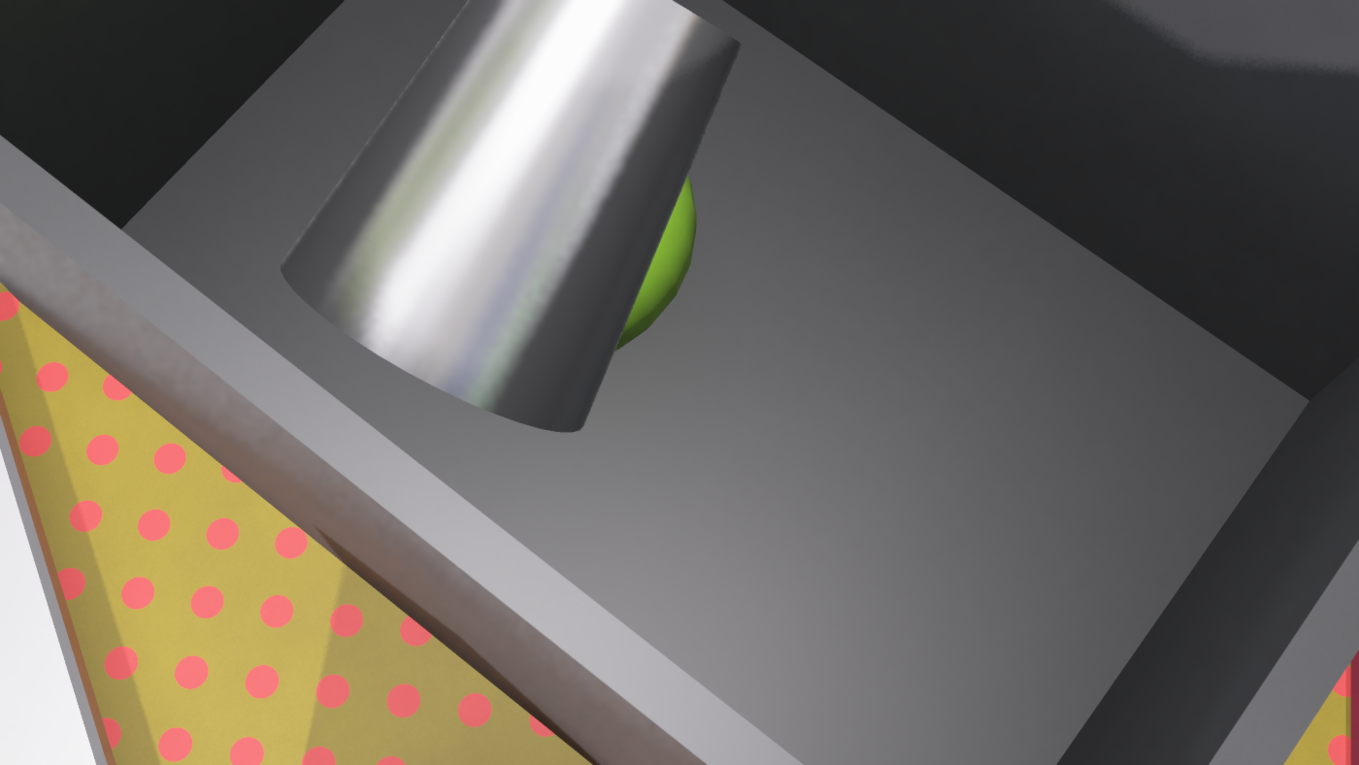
<question>Which of pixel (231, 6) and the cup at (517, 199) is at the greater distance from the camera?
(a) the cup at (517, 199)
(b) pixel (231, 6)</question>
<answer>b</answer>
<question>How far does the camera sit from pixel (747, 124)?
(a) 688mm
(b) 990mm
(c) 1426mm
(d) 478mm</question>
<answer>d</answer>
<question>Taking 700mm as the threshold, is pixel (618, 152) beyond it from the camera?
(a) No
(b) Yes</question>
<answer>a</answer>
<question>Which one is deeper in the image, pixel (322, 471) or pixel (627, 382)?
(a) pixel (322, 471)
(b) pixel (627, 382)</question>
<answer>b</answer>
<question>What distance separates pixel (1110, 414) from the camera?
(a) 130mm
(b) 451mm
(c) 197mm
(d) 298mm</question>
<answer>b</answer>
<question>I'd like to know the distance between pixel (1110, 414) and pixel (747, 124).
(a) 251mm
(b) 65mm
(c) 127mm</question>
<answer>c</answer>
